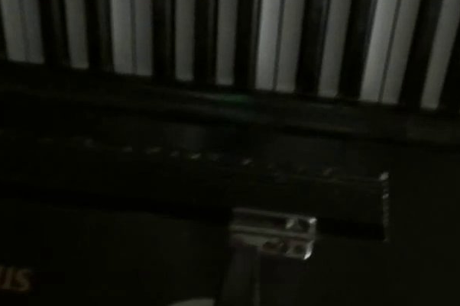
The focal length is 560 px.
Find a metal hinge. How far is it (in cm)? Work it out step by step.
Pixel: (274, 234)
Edge pixels: (228, 226), (317, 239)
Apparent span = √((317 − 228)² + (239 − 226)²) = 90 px
Real span ≈ 4.7 cm
Depth = focal length × real span ÷ apparent span = 560 × 4.7 ÷ 90 = 29.2 cm
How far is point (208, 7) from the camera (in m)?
0.35
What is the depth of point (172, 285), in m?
0.28
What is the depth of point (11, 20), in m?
0.36
